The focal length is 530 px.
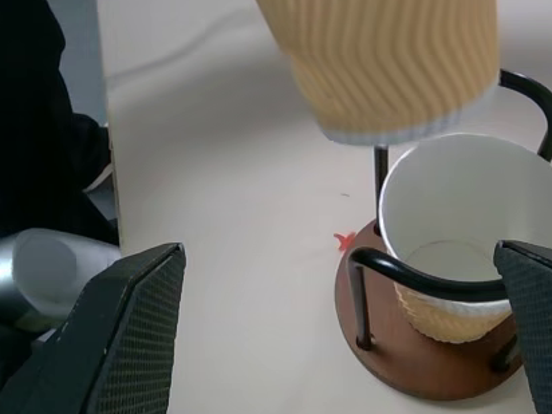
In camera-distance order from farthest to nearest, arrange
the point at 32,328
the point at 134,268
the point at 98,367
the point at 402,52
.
the point at 32,328 > the point at 402,52 > the point at 134,268 > the point at 98,367

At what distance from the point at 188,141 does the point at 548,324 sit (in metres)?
0.30

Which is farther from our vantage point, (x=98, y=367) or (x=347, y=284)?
(x=347, y=284)

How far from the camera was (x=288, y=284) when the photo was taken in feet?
0.99

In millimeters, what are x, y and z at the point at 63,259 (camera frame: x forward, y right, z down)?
(460, -184, 45)

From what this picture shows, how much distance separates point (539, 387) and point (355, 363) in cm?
19.7

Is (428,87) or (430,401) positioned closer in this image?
(428,87)

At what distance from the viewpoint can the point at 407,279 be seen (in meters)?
0.17

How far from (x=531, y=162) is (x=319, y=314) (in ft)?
0.46

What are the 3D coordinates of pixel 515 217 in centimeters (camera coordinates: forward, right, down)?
(22.7, 10.4, 0.5)

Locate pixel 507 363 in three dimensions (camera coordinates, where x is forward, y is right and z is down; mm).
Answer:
(253, 112, 76)

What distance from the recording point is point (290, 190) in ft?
1.08

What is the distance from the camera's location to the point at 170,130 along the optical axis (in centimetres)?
36.6

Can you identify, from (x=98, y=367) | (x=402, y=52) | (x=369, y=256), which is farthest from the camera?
(x=369, y=256)

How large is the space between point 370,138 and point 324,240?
158mm

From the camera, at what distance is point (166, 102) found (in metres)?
0.38

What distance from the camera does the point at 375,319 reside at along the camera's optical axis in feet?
0.91

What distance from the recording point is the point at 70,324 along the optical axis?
0.07m

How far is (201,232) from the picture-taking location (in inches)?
12.84

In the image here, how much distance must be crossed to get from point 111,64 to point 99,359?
37.9cm

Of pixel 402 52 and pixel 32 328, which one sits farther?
pixel 32 328

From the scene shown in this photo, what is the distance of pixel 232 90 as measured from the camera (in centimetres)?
37.5

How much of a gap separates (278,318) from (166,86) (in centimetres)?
19.4
